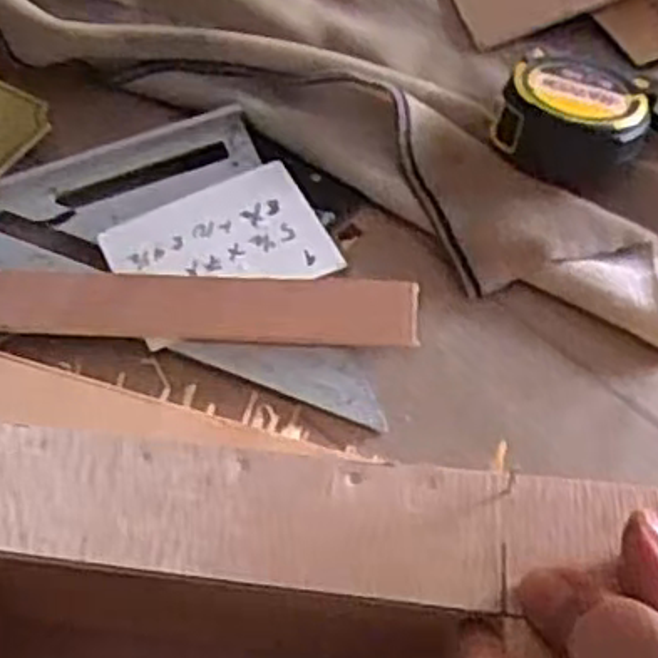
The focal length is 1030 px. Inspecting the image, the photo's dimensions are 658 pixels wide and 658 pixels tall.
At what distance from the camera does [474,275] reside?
464 mm

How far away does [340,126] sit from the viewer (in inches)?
19.87

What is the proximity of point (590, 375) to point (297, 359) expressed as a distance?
0.393ft

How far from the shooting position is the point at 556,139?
474 millimetres

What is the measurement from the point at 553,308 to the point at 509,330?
23 millimetres

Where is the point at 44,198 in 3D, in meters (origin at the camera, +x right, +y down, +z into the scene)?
(-0.137, -0.063, 0.485)

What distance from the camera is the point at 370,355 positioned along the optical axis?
440 mm

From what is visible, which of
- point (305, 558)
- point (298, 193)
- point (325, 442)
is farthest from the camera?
point (298, 193)

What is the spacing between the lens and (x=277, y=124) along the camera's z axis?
51.0cm

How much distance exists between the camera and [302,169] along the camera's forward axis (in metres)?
0.501

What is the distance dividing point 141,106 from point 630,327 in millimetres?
267

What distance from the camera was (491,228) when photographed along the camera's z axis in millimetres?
466

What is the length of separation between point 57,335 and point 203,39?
0.571 ft

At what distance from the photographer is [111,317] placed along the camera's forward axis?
1.468 ft

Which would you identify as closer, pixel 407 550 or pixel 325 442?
pixel 407 550

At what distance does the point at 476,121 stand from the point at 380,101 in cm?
4.7

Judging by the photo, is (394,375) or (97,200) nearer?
(394,375)

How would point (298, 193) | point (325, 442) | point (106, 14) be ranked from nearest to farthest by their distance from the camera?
1. point (325, 442)
2. point (298, 193)
3. point (106, 14)

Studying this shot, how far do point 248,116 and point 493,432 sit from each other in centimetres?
19.8

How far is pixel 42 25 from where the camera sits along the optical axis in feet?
1.702

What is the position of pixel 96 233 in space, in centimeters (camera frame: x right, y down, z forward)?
(-11.0, -4.5, 47.9)

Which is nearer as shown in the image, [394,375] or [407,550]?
[407,550]

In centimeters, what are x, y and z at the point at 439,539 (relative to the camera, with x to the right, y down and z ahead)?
(2.7, 5.2, 26.2)
